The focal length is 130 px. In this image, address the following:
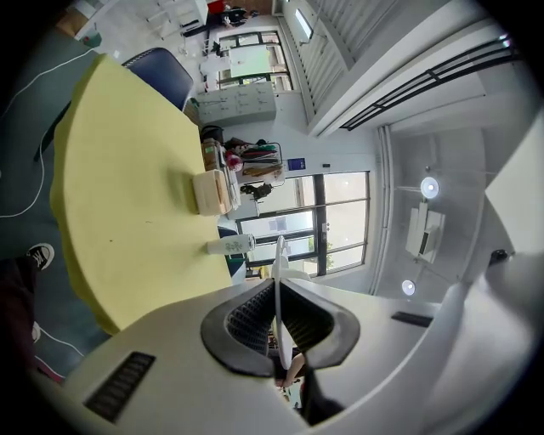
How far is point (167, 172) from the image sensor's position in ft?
1.217

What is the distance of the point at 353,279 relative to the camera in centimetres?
419.9

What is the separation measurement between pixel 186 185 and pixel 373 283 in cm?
625.7

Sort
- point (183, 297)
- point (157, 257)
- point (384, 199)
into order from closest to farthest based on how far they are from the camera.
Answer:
1. point (157, 257)
2. point (183, 297)
3. point (384, 199)

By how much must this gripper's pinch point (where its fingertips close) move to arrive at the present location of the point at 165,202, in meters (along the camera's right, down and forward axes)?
(-0.377, -0.099, 0.250)

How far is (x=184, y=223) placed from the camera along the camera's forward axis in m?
0.458

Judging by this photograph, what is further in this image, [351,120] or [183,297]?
[351,120]

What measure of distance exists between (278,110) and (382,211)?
4392 millimetres

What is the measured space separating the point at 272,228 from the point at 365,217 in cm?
329.9

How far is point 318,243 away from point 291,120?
3.721 meters

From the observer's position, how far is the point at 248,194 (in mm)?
2977

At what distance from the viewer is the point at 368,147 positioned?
316.8 centimetres

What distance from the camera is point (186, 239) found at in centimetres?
45.4

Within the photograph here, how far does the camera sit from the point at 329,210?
382.8cm

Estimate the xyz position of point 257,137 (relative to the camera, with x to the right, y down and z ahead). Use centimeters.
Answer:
(-43.0, -200.1, 295.0)

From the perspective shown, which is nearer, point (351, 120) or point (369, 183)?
point (351, 120)

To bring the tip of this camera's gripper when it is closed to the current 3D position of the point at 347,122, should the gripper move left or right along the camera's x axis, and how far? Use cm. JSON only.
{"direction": "right", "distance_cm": 189.4}

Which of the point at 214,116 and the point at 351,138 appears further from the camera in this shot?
the point at 351,138

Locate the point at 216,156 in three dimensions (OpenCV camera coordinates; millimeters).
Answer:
(-955, -983, 1917)

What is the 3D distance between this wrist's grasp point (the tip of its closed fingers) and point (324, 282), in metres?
4.920

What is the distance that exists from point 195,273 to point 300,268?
4.252 metres

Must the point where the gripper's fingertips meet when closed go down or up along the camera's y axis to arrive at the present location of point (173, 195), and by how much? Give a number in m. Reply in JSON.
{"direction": "up", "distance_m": 0.129}

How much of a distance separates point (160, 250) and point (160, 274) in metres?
0.074

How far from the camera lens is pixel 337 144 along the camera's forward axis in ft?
10.224

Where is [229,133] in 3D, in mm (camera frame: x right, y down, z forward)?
(-1132, -2113, 2880)

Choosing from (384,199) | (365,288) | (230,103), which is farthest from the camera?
(365,288)

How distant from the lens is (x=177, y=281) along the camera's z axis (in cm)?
35.1
